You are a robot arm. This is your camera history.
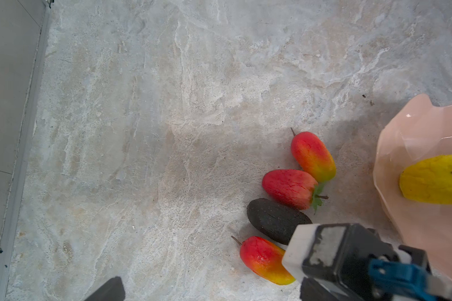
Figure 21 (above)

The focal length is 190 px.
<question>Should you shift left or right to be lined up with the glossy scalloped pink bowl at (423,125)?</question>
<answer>Right</answer>
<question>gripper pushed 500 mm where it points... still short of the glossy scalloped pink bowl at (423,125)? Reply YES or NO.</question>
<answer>NO</answer>
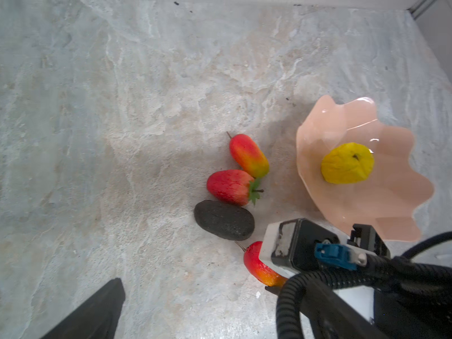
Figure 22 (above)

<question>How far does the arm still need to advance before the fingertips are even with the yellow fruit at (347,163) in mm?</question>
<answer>234 mm</answer>
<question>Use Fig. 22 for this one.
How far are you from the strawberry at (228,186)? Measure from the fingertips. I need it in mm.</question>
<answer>207 mm</answer>
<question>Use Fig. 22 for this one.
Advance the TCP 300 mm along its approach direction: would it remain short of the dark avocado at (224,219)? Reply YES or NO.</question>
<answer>NO</answer>
